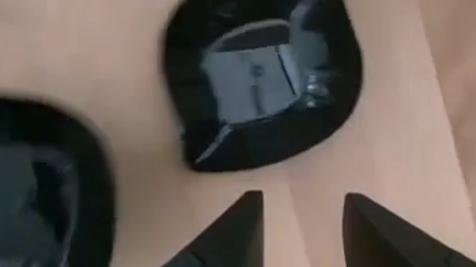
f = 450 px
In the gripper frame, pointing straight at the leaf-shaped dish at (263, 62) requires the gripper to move up.
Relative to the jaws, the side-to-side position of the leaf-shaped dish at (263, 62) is 0.012 m to the left.
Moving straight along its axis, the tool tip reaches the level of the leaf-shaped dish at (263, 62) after 0.100 m.
